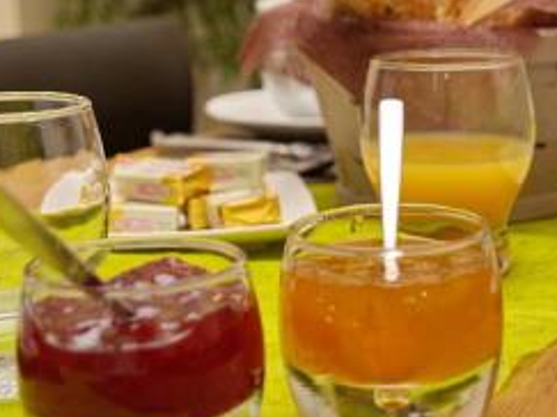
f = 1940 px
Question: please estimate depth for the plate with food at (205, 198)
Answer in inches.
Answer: 33.9 inches.

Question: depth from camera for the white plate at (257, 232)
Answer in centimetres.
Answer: 83.3 centimetres.

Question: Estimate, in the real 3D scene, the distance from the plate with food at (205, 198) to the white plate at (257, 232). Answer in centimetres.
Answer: 4.1 centimetres.

